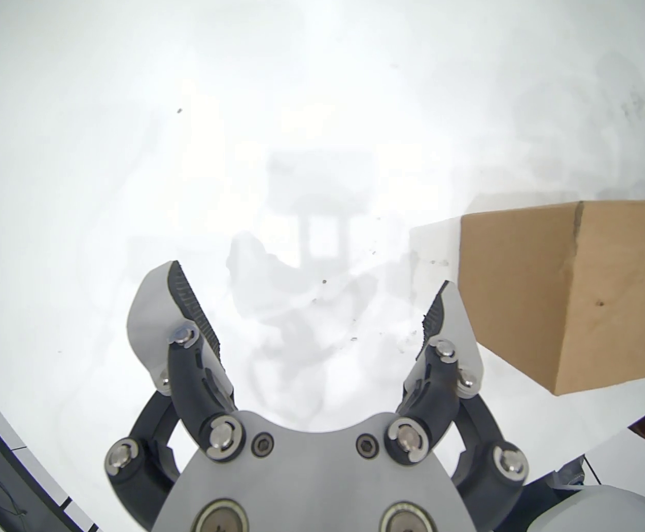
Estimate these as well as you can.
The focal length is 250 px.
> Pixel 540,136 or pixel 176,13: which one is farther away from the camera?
Pixel 540,136.
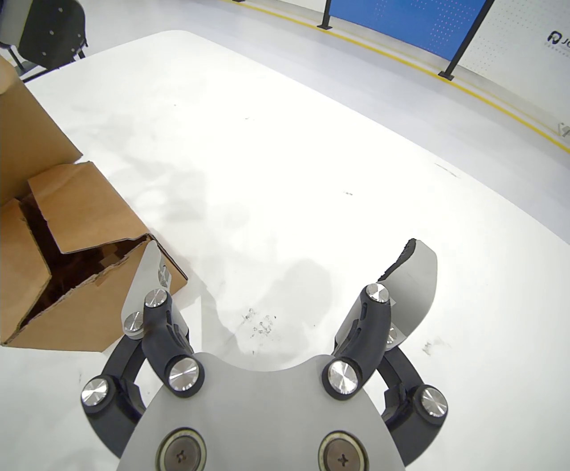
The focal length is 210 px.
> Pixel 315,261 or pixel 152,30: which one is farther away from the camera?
Pixel 152,30.
